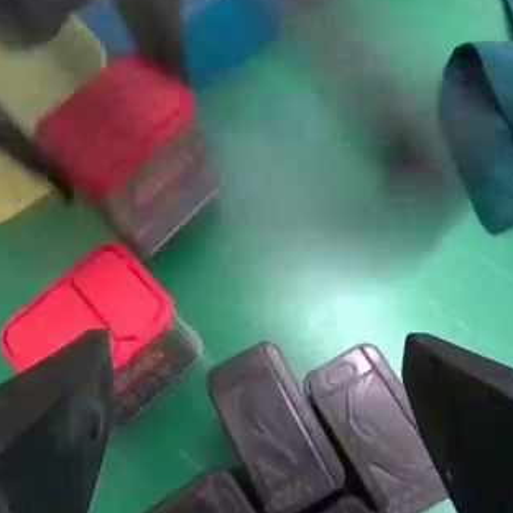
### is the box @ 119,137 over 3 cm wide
Yep

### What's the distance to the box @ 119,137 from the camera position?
21.8 cm

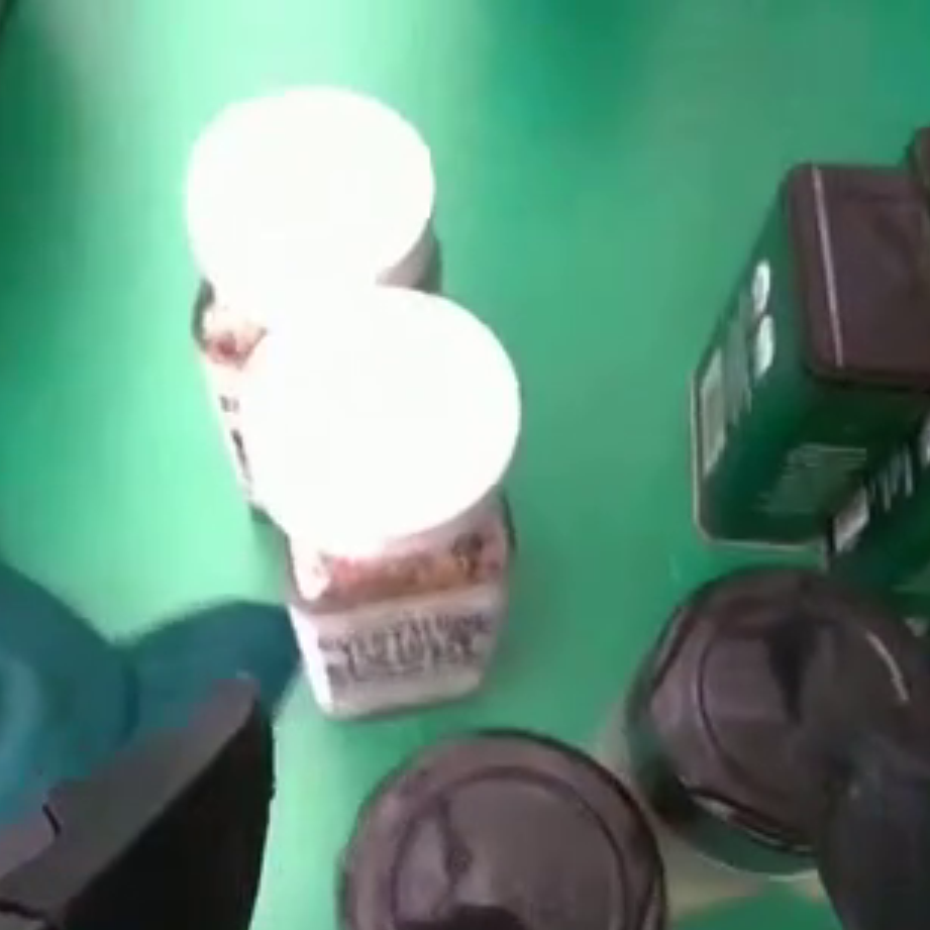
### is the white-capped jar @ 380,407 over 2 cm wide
Yep

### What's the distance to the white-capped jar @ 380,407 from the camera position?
15.6 cm

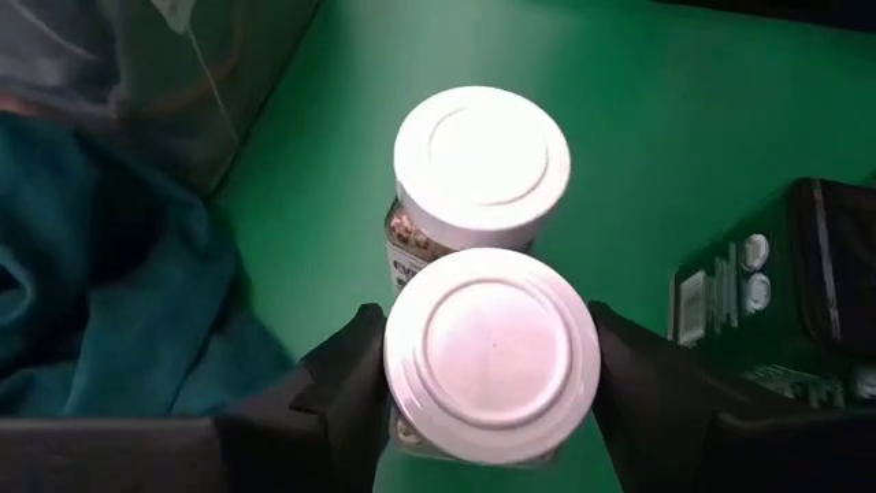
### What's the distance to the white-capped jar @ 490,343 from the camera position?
8.8 cm

